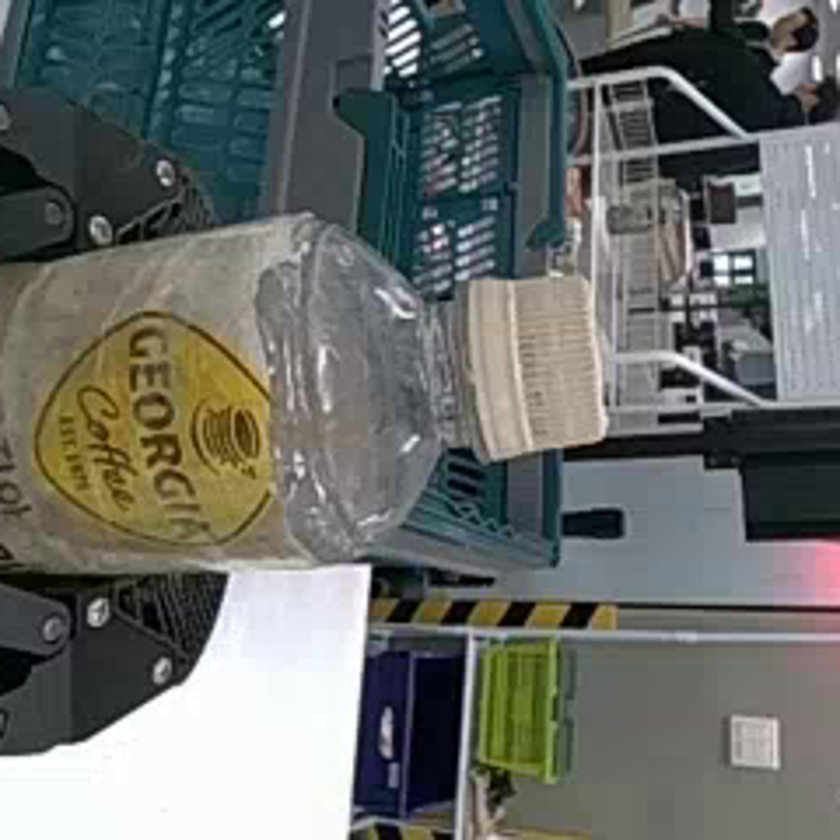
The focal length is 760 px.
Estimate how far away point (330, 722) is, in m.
0.71
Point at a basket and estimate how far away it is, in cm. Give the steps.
Position in the image: (526, 684)
Edge pixels: (526, 645), (526, 775)
Span in pixels = 775 − 645 = 130 px
Actual span ≈ 30.6 cm
Depth = focal length × actual span / span in pixels = 760 × 30.6 / 130 = 178.9 cm
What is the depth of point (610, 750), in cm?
212.9
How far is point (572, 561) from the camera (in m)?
2.36
